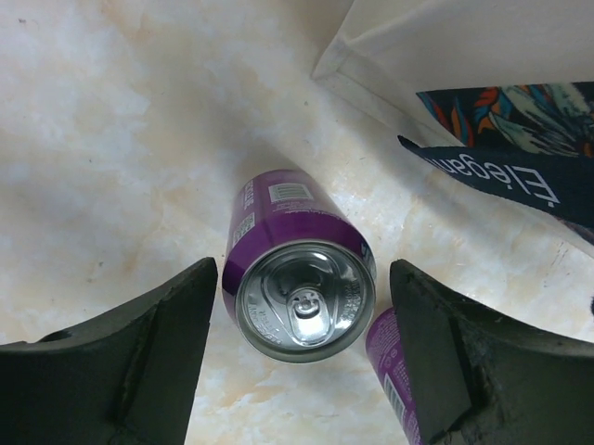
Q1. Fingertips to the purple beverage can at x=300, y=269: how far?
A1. 1.8 cm.

